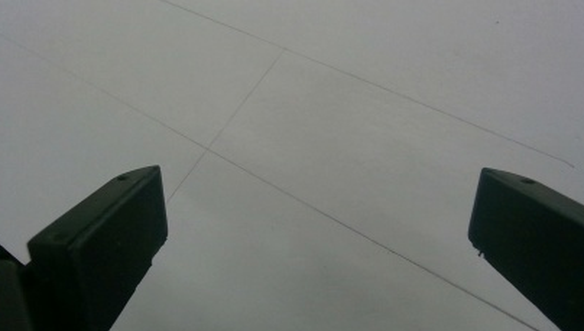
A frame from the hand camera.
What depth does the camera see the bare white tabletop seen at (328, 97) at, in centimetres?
20.8 centimetres
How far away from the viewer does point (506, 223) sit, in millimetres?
80 millimetres
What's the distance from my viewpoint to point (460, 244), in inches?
6.5 inches
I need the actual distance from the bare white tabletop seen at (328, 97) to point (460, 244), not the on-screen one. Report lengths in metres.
0.116 metres
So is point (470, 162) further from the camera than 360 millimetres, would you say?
no
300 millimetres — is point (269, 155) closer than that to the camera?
yes
